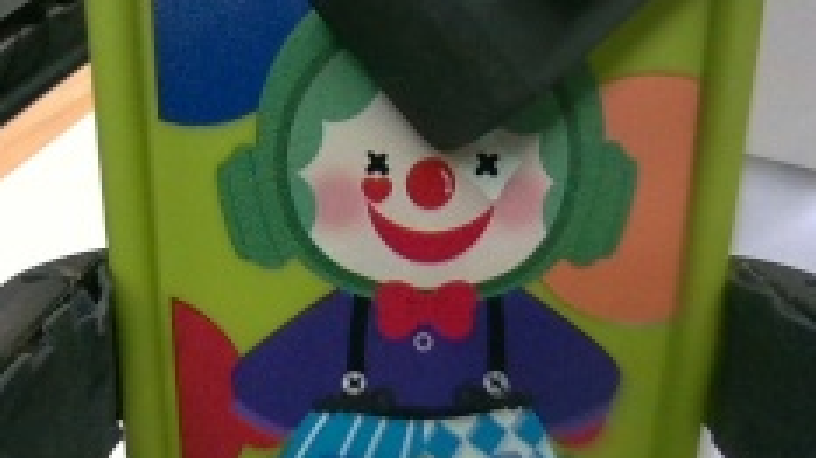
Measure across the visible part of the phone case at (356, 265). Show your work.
Physical size ≈ 6.9 cm
Opposite edges: (113, 265), (723, 265)
Size in the image = 723 - 113 = 610 px
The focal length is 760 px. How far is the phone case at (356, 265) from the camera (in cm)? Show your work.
Depth = focal length * physical size / size in the image = 760 * 6.9 / 610 = 8.6 cm
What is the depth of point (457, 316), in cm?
8.7
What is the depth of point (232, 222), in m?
0.085
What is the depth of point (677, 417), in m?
0.088
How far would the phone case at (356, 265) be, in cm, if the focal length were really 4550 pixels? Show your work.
Depth = focal length * physical size / size in the image = 4550 * 6.9 / 610 = 51.5 cm
